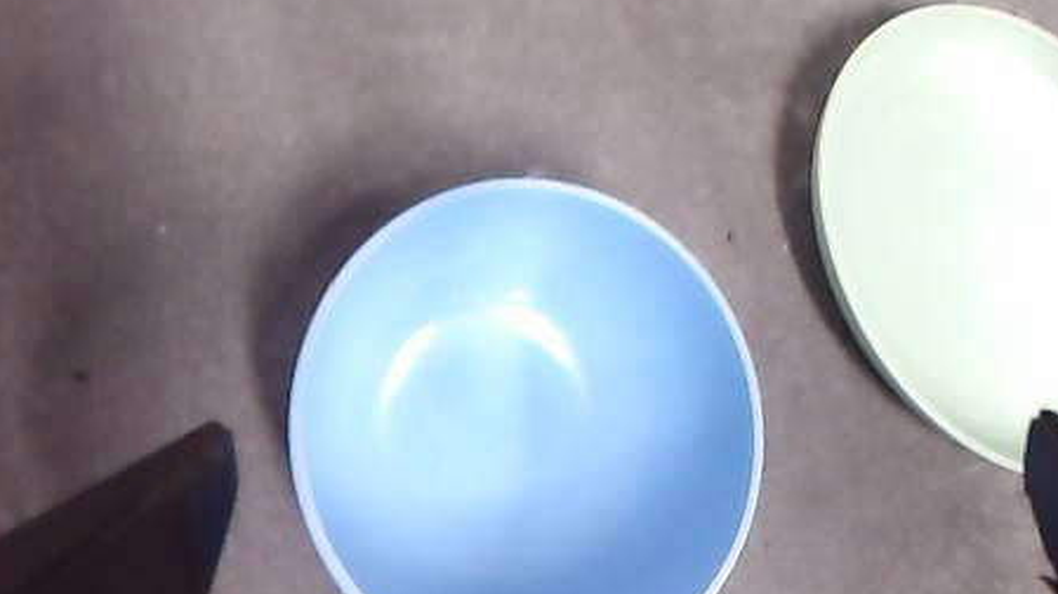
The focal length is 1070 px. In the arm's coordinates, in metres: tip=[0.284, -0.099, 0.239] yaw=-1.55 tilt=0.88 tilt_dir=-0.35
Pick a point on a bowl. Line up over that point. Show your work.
Bowl: pixel (526, 432)
Where the gripper would land: (366, 586)
Gap right in the image ≈ 0.054 m
Gap up in the image ≈ 0.051 m
Image right, in the arm's axes = (cos(yaw), sin(yaw)) = (cos(-1.55), sin(-1.55)) = (0.021, -1.000)
Image up, in the arm's axes = (-sin(yaw), cos(yaw)) = (1.000, 0.021)
Move = gap right · image right + gap up · image up = 0.054 · (0.021, -1.000) + 0.051 · (1.000, 0.021) = (0.052, -0.053) m
New position = tip + move = (0.284, -0.099) + (0.052, -0.053) = (0.336, -0.152) m
Distance to move = √(0.052² + (-0.053)²) = 0.074 m
Lined up already (within 0.02 m)? 0.074 ≥ 0.02, so no
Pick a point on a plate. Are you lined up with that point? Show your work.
Plate: pixel (1007, 225)
Where the gripper would land: (366, 586)
Gap right in the image ≈ 0.265 m
Gap up in the image ≈ 0.157 m
Image right, in the arm's axes = (cos(yaw), sin(yaw)) = (cos(-1.55), sin(-1.55)) = (0.021, -1.000)
Image up, in the arm's axes = (-sin(yaw), cos(yaw)) = (1.000, 0.021)
Move = gap right · image right + gap up · image up = 0.265 · (0.021, -1.000) + 0.157 · (1.000, 0.021) = (0.163, -0.262) m
New position = tip + move = (0.284, -0.099) + (0.163, -0.262) = (0.447, -0.361) m
Distance to move = √(0.163² + (-0.262)²) = 0.309 m
Lined up (within 0.02 m)? 0.309 ≥ 0.02, so no
